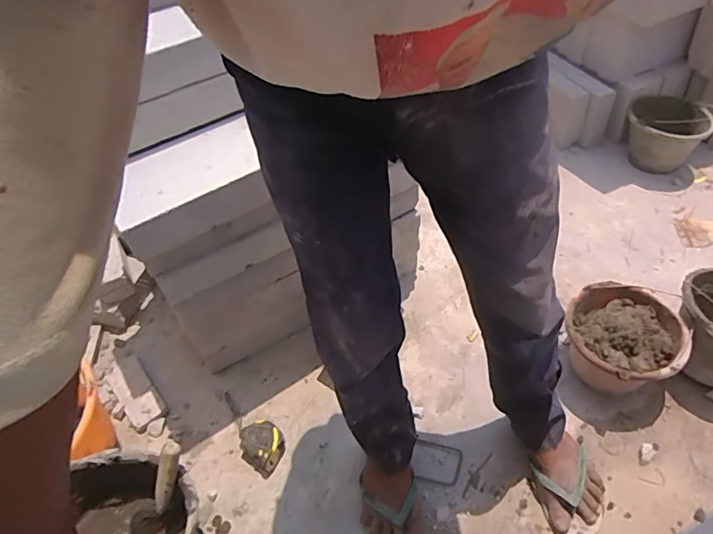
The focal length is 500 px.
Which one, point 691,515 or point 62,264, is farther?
point 691,515

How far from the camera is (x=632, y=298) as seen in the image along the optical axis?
1.07 m

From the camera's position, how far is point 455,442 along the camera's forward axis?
1030 mm

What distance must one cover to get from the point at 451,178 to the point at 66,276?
507mm

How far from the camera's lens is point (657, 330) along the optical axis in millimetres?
1022

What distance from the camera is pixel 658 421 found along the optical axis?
101.8 centimetres

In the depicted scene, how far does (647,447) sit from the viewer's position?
0.98m

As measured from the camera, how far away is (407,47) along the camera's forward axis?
0.23 m

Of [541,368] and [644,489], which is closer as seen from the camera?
[541,368]

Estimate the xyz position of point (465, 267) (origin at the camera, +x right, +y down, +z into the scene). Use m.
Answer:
(0.162, 0.000, 0.734)

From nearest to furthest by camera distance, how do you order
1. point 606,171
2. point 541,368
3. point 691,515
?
point 541,368 → point 691,515 → point 606,171

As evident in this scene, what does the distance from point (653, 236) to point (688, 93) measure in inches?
22.97

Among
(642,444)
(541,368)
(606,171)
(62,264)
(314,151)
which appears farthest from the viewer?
(606,171)

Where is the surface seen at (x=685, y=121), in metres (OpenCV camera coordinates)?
(0.994, -0.439, 1.467)

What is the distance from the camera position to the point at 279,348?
1.24 m

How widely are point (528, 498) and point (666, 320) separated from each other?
0.47 metres

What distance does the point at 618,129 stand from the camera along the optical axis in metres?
1.60

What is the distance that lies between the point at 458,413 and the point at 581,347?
291 millimetres

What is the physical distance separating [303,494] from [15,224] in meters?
0.99

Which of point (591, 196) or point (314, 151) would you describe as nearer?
point (314, 151)

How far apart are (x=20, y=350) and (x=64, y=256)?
0.081 ft

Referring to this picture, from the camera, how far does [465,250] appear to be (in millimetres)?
714

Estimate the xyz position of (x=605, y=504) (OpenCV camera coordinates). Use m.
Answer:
(0.464, 0.443, 0.916)
